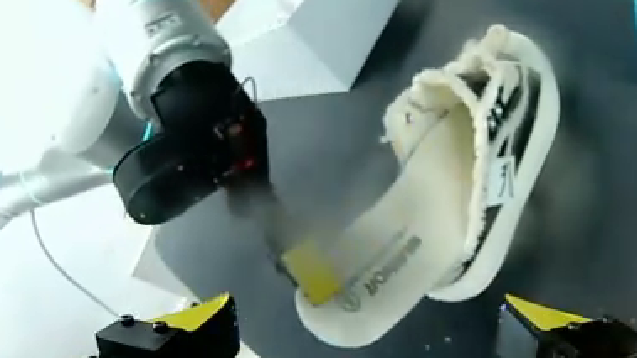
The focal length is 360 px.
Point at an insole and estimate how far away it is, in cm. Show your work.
Location: (399, 249)
Edge pixels: (373, 207), (447, 272)
Apparent size = √((447 - 373)² + (272 - 207)²) = 98 px
True size ≈ 6.7 cm
Distance = focal length × true size / apparent size = 360 × 6.7 / 98 = 24.6 cm
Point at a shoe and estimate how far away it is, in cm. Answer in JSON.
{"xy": [505, 81], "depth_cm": 25.1}
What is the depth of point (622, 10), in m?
0.30
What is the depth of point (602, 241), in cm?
22.4
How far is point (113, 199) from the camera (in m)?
1.24
